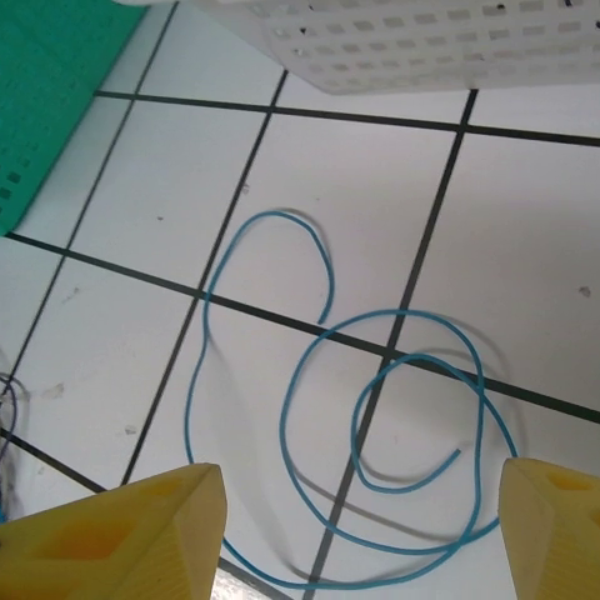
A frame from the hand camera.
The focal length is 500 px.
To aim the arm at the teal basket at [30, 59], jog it 17 centimeters left and 7 centimeters up.
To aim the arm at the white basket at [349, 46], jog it 0 centimeters left and 8 centimeters up.
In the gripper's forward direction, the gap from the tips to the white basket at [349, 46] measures 13 centimeters.
